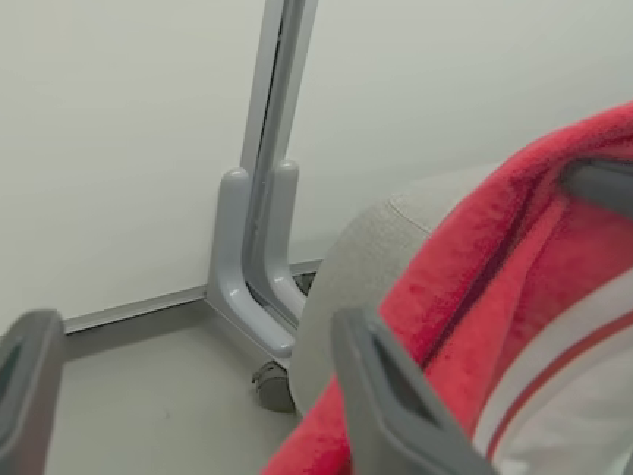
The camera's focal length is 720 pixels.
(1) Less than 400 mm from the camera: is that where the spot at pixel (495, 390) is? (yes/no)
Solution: yes
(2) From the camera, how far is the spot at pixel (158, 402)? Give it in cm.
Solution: 83.0 cm.
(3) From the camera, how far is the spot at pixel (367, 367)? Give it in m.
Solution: Around 0.088 m.
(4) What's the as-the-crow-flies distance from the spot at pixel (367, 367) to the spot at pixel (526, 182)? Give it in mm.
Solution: About 110 mm apart.
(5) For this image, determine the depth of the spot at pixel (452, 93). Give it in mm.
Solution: It's 1052 mm away.
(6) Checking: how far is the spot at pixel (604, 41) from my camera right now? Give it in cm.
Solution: It's about 121.7 cm away.
